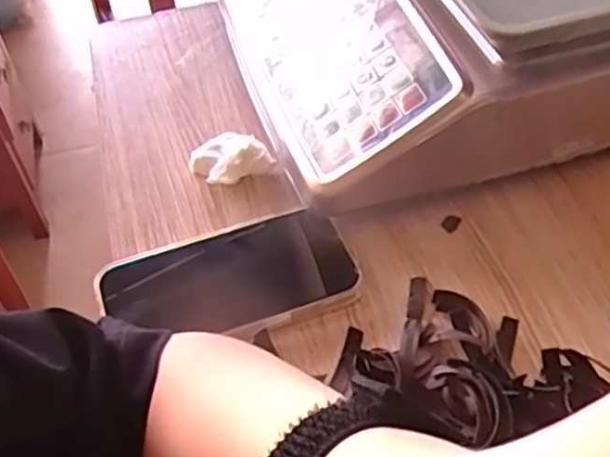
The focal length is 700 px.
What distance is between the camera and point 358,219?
1.446ft

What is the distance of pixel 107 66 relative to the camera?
1.932 ft

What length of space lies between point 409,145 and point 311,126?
0.283 meters

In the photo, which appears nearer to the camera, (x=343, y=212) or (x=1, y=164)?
(x=343, y=212)

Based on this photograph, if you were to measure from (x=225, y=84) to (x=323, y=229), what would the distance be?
0.516ft

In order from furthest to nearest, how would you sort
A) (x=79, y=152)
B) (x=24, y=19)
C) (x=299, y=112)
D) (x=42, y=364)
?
(x=24, y=19) > (x=79, y=152) > (x=299, y=112) > (x=42, y=364)

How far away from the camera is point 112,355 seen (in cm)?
27.3

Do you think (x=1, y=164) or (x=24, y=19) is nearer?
(x=1, y=164)

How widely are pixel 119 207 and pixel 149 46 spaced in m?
0.169

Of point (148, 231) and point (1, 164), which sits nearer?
point (148, 231)

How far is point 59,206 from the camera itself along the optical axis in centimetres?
158.4

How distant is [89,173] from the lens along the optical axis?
1580mm

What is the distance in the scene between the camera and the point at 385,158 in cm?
41.8

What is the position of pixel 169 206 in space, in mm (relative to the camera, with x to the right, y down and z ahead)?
(-91, -15, 468)

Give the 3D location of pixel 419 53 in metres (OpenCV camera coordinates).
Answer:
(0.107, -0.165, 0.665)

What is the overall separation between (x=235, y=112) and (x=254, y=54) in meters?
0.133

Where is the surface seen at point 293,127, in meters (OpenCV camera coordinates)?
(-0.012, -0.099, 0.688)

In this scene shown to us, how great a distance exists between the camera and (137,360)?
10.97 inches

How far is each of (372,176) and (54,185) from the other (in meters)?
1.312

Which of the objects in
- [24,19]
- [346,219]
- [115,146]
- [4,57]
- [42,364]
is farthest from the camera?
[24,19]

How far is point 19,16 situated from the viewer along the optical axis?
1.849 metres

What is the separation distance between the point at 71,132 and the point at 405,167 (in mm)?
1446

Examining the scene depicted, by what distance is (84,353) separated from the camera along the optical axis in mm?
263
